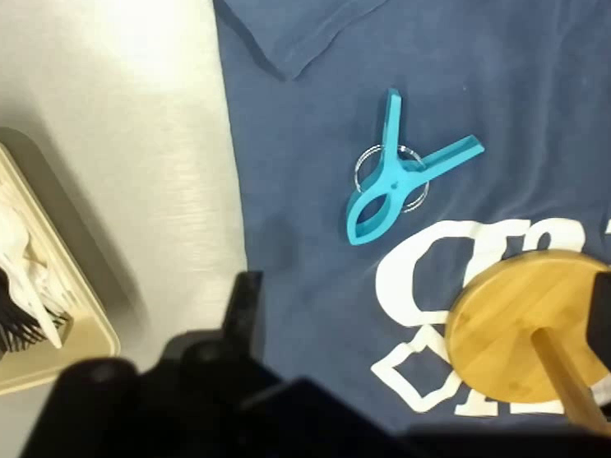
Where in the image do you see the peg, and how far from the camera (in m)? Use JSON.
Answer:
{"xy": [400, 175], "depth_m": 0.449}

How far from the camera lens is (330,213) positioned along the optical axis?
0.48 meters

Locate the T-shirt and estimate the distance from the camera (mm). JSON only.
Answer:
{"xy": [568, 97], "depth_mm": 436}

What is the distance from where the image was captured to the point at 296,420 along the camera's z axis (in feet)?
0.30

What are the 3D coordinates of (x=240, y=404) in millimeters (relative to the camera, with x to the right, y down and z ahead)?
(-10, 28, 95)

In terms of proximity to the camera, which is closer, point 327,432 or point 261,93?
point 327,432

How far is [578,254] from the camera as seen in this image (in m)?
0.49

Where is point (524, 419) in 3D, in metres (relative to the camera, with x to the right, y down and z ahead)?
(0.216, 0.189, 0.602)

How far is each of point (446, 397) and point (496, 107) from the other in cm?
29.2

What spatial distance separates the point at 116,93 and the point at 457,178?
26.5 cm

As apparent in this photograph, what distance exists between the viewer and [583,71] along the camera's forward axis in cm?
42.6

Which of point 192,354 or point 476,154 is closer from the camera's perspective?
point 192,354

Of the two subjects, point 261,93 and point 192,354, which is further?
point 261,93

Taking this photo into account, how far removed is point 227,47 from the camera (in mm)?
421

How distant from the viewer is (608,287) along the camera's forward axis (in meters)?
0.15

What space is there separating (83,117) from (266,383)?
1.310ft

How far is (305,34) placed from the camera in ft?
1.30

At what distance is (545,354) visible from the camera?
0.49m

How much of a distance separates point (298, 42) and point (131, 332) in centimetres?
31.2
